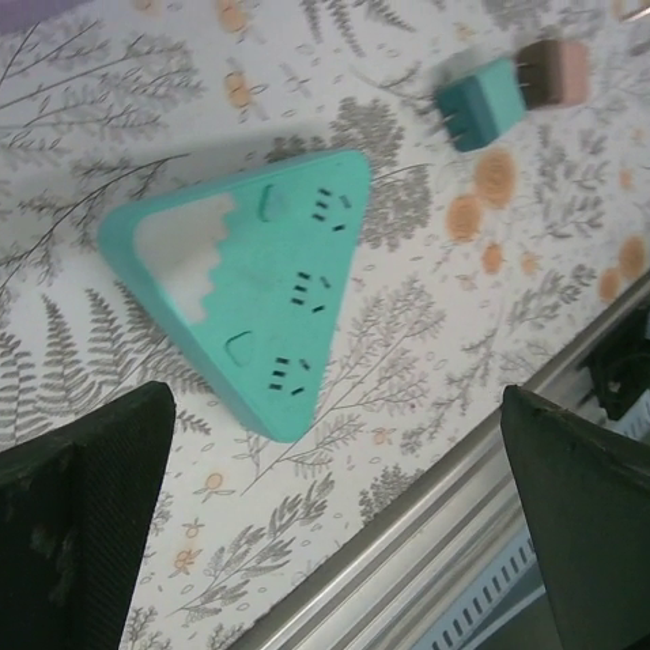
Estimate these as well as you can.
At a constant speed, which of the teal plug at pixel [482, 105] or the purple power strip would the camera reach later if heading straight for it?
the teal plug
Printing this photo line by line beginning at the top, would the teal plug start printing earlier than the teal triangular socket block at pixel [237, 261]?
yes
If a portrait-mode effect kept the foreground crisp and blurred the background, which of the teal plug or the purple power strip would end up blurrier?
the teal plug
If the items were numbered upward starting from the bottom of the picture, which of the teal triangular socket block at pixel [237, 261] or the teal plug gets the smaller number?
the teal triangular socket block
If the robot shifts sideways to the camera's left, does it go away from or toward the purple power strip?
toward
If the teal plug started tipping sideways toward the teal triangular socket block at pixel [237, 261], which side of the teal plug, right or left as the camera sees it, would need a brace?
left
